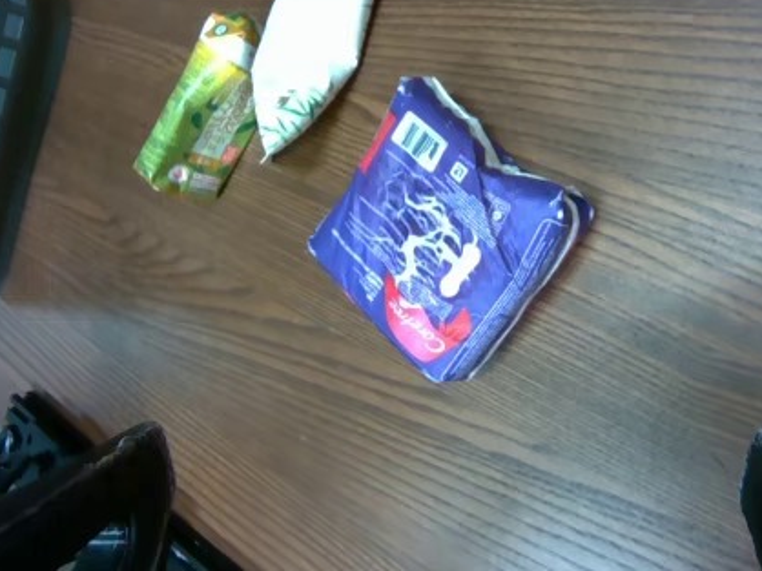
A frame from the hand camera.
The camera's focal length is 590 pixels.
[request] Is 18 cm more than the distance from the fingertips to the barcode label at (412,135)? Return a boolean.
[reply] False
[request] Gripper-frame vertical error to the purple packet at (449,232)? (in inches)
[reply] 2.2 in down.
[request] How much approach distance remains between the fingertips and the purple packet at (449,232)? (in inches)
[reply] 8.4 in.
